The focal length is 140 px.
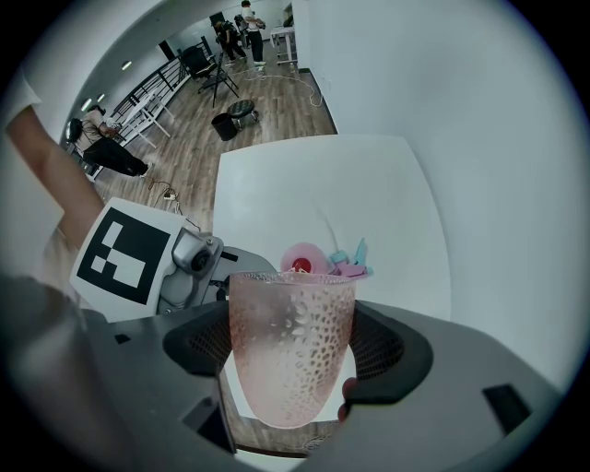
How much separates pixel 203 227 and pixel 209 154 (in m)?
0.893

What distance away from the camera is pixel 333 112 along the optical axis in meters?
1.104

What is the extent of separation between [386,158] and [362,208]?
187 millimetres

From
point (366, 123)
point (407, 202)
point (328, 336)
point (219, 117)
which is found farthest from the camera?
point (219, 117)

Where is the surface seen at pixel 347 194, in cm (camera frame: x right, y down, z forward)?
(12.8, -9.2, 31.2)

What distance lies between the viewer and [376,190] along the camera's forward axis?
1.009ft

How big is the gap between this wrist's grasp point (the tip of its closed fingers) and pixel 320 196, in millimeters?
260

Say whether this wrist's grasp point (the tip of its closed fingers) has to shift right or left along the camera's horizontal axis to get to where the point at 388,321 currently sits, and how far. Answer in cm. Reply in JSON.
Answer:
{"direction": "right", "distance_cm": 5.2}

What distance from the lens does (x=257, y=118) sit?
1.412 metres

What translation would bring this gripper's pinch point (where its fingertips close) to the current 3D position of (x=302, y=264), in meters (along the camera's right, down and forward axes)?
(0.018, -0.019, 0.042)

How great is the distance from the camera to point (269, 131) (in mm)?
1340

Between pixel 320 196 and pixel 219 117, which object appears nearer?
pixel 320 196

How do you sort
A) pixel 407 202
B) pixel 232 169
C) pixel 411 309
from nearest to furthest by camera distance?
pixel 411 309 < pixel 407 202 < pixel 232 169

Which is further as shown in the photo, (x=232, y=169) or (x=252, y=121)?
(x=252, y=121)

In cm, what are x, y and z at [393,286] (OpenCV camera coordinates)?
(22.4, 11.9, 26.1)

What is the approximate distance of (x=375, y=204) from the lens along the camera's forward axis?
0.989 feet

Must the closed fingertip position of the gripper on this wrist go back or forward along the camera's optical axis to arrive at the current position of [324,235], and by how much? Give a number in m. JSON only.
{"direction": "forward", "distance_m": 0.192}

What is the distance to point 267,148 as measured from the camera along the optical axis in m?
0.357

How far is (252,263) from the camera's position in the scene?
0.453 ft

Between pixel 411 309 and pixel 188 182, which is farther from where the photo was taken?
pixel 188 182

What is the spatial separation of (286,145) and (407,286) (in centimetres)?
47.4

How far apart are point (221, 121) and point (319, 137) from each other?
163.2cm

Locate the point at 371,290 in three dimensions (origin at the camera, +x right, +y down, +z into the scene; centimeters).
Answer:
(16.8, 12.5, 26.5)

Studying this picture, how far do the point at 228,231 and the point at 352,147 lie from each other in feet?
1.315

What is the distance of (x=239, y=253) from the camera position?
0.137m

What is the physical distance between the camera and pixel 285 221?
12.27 inches

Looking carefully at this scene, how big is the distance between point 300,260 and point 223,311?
3.78 inches
